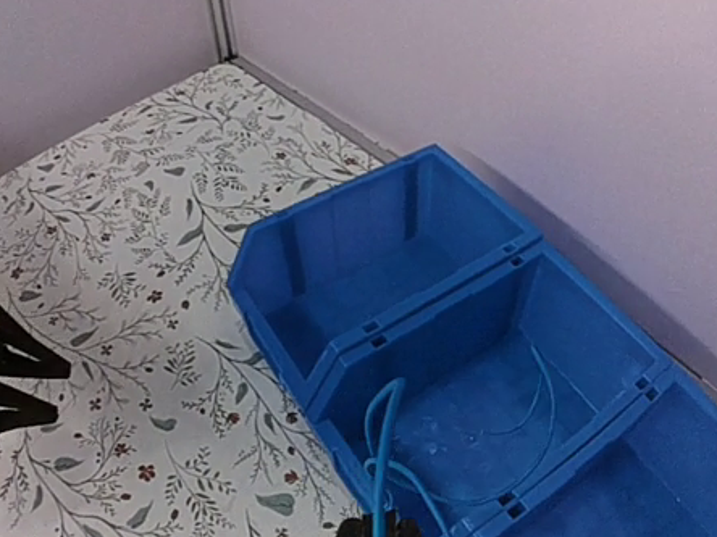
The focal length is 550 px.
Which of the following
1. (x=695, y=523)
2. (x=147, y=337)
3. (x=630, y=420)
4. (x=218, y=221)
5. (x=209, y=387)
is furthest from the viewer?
(x=218, y=221)

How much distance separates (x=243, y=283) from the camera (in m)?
0.493

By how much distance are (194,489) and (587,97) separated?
1.571 feet

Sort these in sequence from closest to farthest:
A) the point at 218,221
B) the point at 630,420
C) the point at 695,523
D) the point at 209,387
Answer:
1. the point at 630,420
2. the point at 695,523
3. the point at 209,387
4. the point at 218,221

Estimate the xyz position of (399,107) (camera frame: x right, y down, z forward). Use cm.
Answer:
(5.0, -19.9, 66.0)

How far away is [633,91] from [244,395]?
16.95 inches

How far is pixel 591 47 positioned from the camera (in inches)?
16.00

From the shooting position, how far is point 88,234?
62.9 cm

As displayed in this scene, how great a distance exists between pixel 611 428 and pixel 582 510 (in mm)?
113

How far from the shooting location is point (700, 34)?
0.322 m

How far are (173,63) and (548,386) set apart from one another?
2.624 feet

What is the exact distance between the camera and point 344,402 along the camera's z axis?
41.3 centimetres

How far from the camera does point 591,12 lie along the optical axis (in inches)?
15.20

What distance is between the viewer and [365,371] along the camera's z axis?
400 mm

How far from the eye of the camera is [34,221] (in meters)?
0.651

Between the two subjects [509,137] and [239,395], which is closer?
[239,395]

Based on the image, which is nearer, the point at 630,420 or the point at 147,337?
the point at 630,420

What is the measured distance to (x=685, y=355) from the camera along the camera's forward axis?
19.50 inches

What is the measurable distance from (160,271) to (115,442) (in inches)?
8.00

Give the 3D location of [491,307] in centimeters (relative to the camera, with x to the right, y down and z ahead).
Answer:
(11.1, 3.2, 44.9)

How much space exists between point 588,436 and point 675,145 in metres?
0.245

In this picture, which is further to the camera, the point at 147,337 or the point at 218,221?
the point at 218,221

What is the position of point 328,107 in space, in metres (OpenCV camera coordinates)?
(-0.045, -0.238, 0.791)
